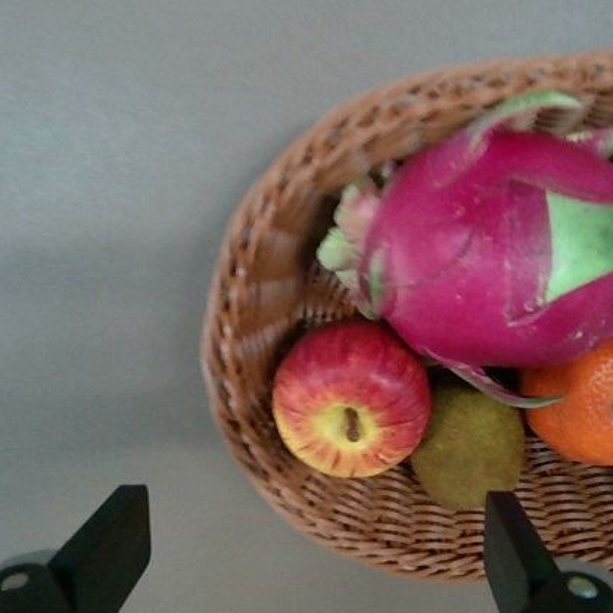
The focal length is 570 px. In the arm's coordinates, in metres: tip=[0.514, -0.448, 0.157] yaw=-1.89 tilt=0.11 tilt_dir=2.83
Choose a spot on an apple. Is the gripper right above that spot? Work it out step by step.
Apple: at (351, 400)
Where the gripper would land: (329, 412)
Offset right in the image ≈ 0.010 m
Offset up in the image ≈ 0.006 m
Image right, in the arm's axes = (cos(yaw), sin(yaw)) = (cos(-1.89), sin(-1.89)) = (-0.314, -0.949)
Image up, in the arm's axes = (-sin(yaw), cos(yaw)) = (0.949, -0.314)
Move = offset right · image right + offset up · image up = 0.010 · (-0.314, -0.949) + 0.006 · (0.949, -0.314) = (0.003, -0.011) m
Target = tip + move = (0.514, -0.448) + (0.003, -0.011) = (0.517, -0.459) m
Length of the move = √(0.003² + (-0.011)²) = 0.011 m
Lined up (within 0.02 m)? 0.011 < 0.02, so yes
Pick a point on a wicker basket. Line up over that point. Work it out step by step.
Wicker basket: at (600, 515)
Where the gripper would land: (329, 412)
Offset right in the image ≈ 0.140 m
Offset up in the image ≈ -0.077 m
Image right, in the arm's axes = (cos(yaw), sin(yaw)) = (cos(-1.89), sin(-1.89)) = (-0.314, -0.949)
Image up, in the arm's axes = (-sin(yaw), cos(yaw)) = (0.949, -0.314)
Move = offset right · image right + offset up · image up = 0.140 · (-0.314, -0.949) + (-0.077) · (0.949, -0.314) = (-0.117, -0.109) m
Target = tip + move = (0.514, -0.448) + (-0.117, -0.109) = (0.397, -0.557) m
Length of the move = √((-0.117)² + (-0.109)²) = 0.160 m
Lined up before moving (within 0.02 m)? 0.160 ≥ 0.02, so no
